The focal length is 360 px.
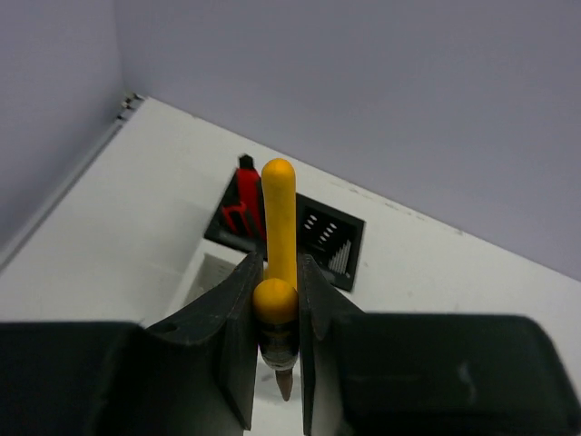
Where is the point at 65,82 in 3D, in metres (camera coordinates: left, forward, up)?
(0.306, 0.472, 0.189)

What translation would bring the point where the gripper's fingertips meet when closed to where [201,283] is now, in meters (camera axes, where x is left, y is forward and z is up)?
(0.105, 0.283, -0.058)

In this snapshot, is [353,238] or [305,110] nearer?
[353,238]

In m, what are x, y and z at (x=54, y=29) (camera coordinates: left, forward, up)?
(0.283, 0.417, 0.230)

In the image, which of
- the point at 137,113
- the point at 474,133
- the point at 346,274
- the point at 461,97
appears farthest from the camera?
the point at 137,113

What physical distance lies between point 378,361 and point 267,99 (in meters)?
0.596

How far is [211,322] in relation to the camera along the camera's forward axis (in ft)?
0.255

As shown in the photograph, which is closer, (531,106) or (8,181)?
(8,181)

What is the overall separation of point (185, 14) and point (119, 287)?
1.292ft

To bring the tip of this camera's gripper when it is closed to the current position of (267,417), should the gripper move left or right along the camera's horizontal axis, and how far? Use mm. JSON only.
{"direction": "left", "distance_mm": 26}

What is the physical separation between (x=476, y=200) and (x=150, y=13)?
615mm

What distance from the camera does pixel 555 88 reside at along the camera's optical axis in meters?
0.453

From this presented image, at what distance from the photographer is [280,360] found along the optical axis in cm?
12.1

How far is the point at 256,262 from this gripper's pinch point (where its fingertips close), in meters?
0.019

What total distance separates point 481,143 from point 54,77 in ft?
1.999

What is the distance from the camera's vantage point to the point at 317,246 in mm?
526

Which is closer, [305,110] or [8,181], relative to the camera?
[8,181]

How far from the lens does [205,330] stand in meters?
0.072

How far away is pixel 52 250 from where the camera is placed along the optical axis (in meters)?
0.461

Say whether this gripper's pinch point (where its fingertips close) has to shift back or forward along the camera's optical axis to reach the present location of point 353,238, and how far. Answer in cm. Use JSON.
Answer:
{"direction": "forward", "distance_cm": 31.3}

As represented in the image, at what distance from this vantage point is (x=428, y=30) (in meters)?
0.440

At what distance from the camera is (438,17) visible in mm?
426

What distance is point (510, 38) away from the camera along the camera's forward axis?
1.386ft

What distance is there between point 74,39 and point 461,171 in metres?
0.606

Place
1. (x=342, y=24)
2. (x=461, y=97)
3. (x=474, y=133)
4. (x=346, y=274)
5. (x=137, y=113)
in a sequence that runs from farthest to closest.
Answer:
(x=137, y=113)
(x=474, y=133)
(x=461, y=97)
(x=342, y=24)
(x=346, y=274)

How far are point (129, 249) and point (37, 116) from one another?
0.203m

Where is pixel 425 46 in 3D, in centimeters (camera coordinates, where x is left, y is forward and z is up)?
(-17.2, 45.6, 22.8)
